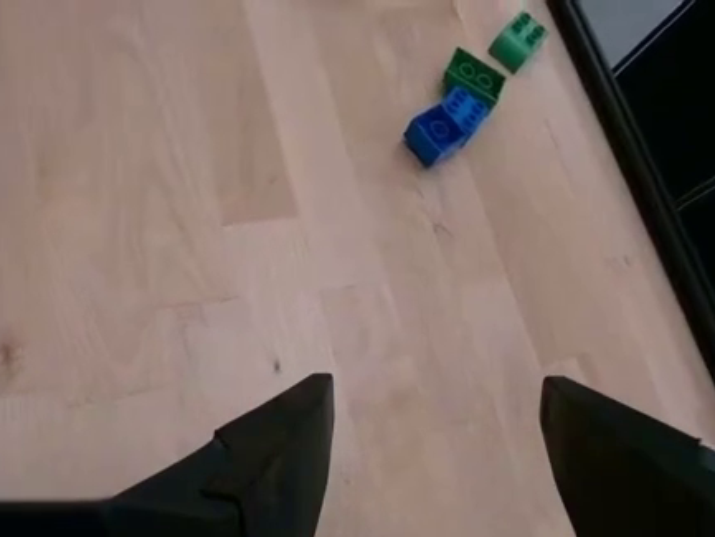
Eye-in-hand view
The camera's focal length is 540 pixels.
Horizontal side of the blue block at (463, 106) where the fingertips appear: left
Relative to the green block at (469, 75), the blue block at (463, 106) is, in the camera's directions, 0 inches to the left, 1 inch down and 0 inches back.
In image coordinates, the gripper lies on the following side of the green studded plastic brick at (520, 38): left.
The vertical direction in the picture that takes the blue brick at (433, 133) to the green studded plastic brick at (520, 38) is up.
